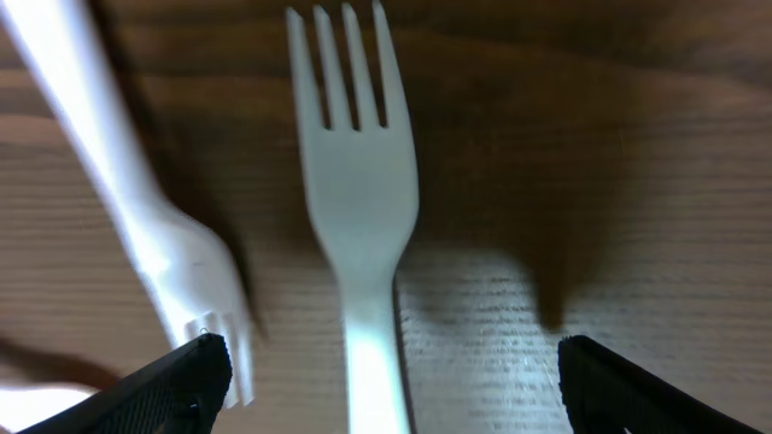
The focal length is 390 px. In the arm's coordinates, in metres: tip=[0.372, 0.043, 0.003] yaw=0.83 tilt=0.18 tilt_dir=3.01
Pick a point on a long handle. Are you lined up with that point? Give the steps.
Long handle: at (376, 393)
Going straight down, the gripper lands at: (388, 336)
Error right in the picture ≈ -0.004 m
Error up in the picture ≈ -0.018 m
Picture right, in the arm's axes = (cos(yaw), sin(yaw)) = (cos(0.83), sin(0.83)) = (0.675, 0.738)
Picture up, in the arm's axes = (-sin(yaw), cos(yaw)) = (-0.738, 0.675)
Move = error right × picture right + error up × picture up = -0.004 × (0.675, 0.738) + (-0.018) × (-0.738, 0.675) = (0.011, -0.015) m
New position = tip + move = (0.372, 0.043) + (0.011, -0.015) = (0.383, 0.028) m
Length of the move = √(0.011² + (-0.015)²) = 0.019 m
Lined up (within 0.02 m)? 0.019 < 0.02, so yes
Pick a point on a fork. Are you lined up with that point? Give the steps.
Fork: at (360, 172)
Going straight down, the gripper lands at: (388, 336)
Error right in the picture ≈ -0.007 m
Error up in the picture ≈ 0.044 m
Picture right, in the arm's axes = (cos(yaw), sin(yaw)) = (cos(0.83), sin(0.83)) = (0.675, 0.738)
Picture up, in the arm's axes = (-sin(yaw), cos(yaw)) = (-0.738, 0.675)
Move = error right × picture right + error up × picture up = -0.007 × (0.675, 0.738) + 0.044 × (-0.738, 0.675) = (-0.037, 0.025) m
New position = tip + move = (0.372, 0.043) + (-0.037, 0.025) = (0.335, 0.068) m
Length of the move = √((-0.037)² + 0.025²) = 0.045 m
Lined up (within 0.02 m)? 0.045 ≥ 0.02, so no
